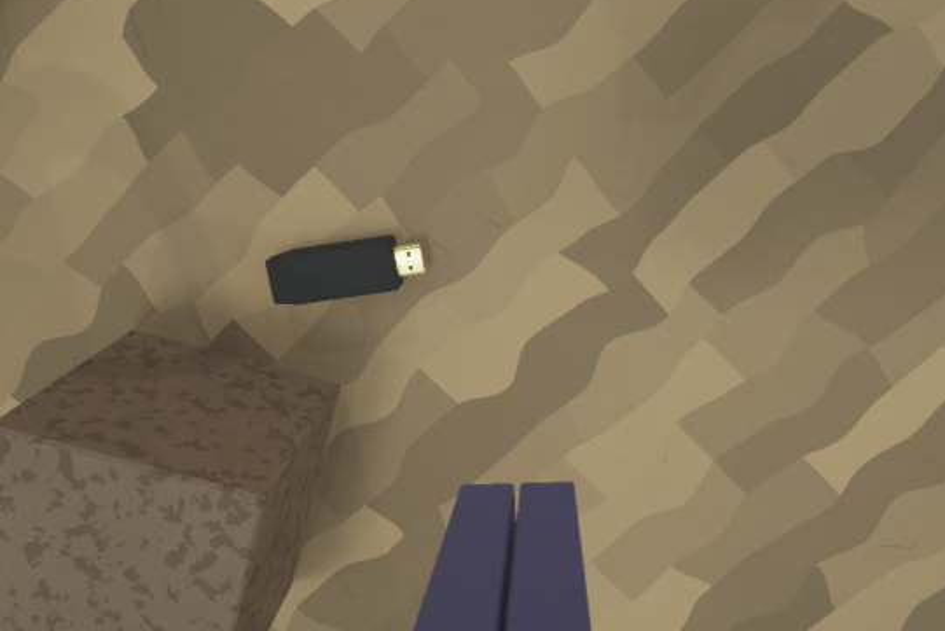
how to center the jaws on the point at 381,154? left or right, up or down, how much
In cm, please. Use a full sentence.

For the TCP to aim directly at the point at 381,154, the required in-plane correction is 4.1 cm left and 4.1 cm up.

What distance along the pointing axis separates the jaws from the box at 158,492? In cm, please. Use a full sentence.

Ignoring sideways offset, the box is ahead of the fingertips along the approach axis by 4.6 cm.

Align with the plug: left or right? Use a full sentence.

Relative to the end effector, the plug falls on the left.

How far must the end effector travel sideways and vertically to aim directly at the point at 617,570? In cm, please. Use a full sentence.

You point straight at the point at 617,570 after moving 2.1 cm right and 7.7 cm down.

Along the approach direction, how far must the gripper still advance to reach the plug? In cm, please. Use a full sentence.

Ignoring sideways offset, the plug is ahead of the fingertips along the approach axis by 10.0 cm.

